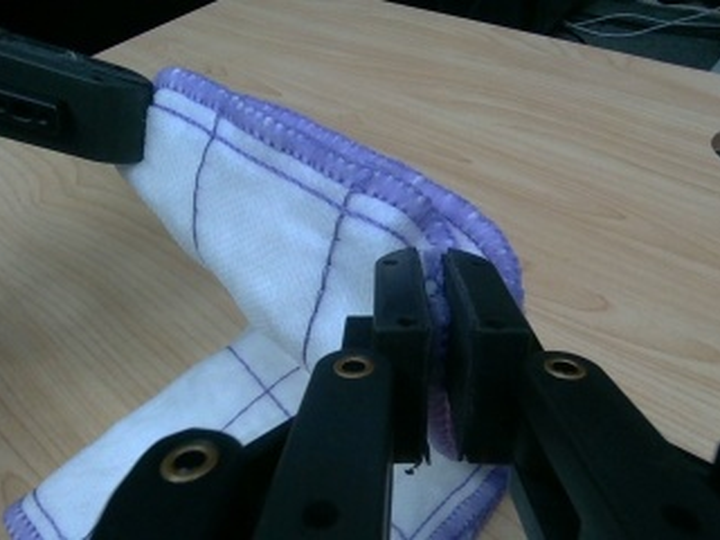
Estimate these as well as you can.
Is the camera more than 3 inches away from point column 221, row 102? Format: JSON -> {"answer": true}
Is the camera more than 2 inches away from point column 444, row 239? Format: JSON -> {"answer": true}
Is the camera more than 7 inches away from point column 421, row 194? Format: JSON -> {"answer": false}
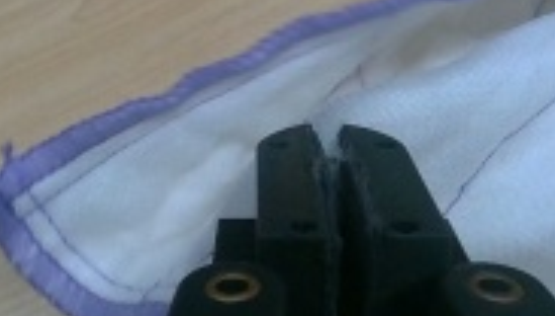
Is the camera more than 12 inches away from point column 34, row 7? Format: JSON -> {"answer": false}
Is the camera more than 2 inches away from point column 265, row 229? Format: JSON -> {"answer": true}
Is the camera more than 1 inch away from point column 313, row 247? Format: JSON -> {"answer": true}
